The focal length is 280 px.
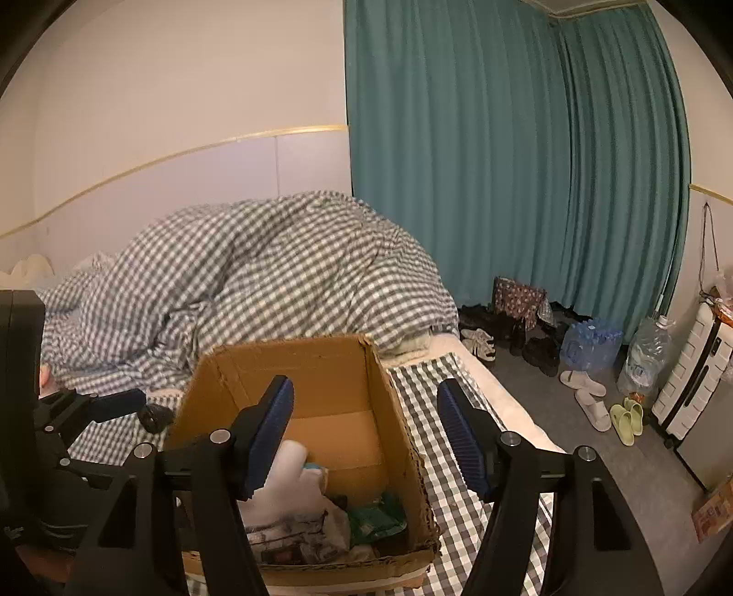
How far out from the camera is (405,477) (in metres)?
0.208

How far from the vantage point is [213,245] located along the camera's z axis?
44.1 cm

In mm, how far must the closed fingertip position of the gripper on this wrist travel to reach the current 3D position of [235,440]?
70

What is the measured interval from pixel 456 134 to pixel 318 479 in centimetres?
156.2

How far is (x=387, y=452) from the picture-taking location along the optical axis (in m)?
0.305

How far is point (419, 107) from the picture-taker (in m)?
1.138

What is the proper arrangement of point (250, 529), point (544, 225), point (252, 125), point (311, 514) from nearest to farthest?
point (250, 529) < point (311, 514) < point (252, 125) < point (544, 225)

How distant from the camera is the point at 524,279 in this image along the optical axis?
1769mm

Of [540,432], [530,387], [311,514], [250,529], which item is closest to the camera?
[250,529]

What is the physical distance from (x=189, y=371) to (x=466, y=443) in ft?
1.857

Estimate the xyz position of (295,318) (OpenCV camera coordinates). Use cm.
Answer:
(-11.5, 1.8, 45.2)

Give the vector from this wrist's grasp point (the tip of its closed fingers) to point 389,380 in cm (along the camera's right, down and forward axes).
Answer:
(2.2, 3.5, 14.2)

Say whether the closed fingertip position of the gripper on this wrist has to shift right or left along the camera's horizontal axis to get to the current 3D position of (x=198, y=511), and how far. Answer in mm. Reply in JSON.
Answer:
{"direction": "left", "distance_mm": 40}

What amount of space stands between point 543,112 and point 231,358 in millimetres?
2054

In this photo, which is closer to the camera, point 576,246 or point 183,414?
point 183,414

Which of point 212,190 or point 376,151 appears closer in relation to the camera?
point 212,190

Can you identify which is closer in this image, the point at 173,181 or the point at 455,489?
the point at 455,489

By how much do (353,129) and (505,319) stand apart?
1.342 metres

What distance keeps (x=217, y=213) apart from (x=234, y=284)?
148 millimetres

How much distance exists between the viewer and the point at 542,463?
0.062 m

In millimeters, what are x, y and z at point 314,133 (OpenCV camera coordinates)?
(-229, -775, 1076)

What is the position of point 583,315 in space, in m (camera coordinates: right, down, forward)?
(1.637, 0.059, 1.672)

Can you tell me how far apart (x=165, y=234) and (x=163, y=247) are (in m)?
0.029

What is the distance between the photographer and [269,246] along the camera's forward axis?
50.5 cm

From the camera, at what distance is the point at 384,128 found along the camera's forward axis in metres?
1.163

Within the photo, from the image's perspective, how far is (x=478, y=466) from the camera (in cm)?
6.7

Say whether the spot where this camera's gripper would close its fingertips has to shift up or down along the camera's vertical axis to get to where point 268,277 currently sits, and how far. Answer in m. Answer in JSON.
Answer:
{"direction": "up", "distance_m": 0.089}
